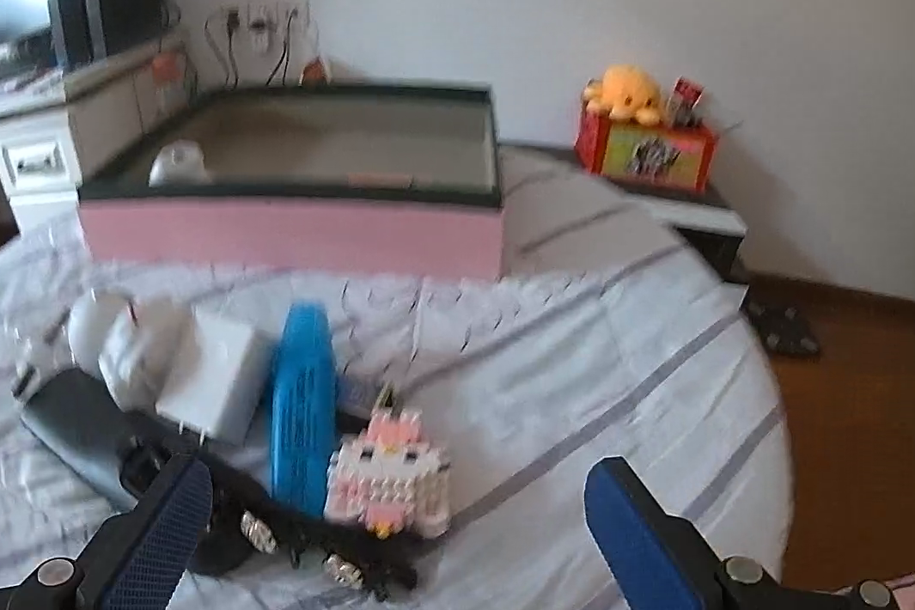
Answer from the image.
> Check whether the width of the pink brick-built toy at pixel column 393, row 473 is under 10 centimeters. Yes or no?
Yes.
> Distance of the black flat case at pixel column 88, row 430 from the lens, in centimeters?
20.0 centimeters.
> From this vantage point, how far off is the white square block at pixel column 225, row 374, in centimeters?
20.8 centimeters.
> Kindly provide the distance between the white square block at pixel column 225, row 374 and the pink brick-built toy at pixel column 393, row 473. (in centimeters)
8.1 centimeters.
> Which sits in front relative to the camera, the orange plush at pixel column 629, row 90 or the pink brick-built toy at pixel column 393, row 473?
The pink brick-built toy.
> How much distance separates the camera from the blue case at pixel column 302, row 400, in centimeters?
20.4 centimeters.
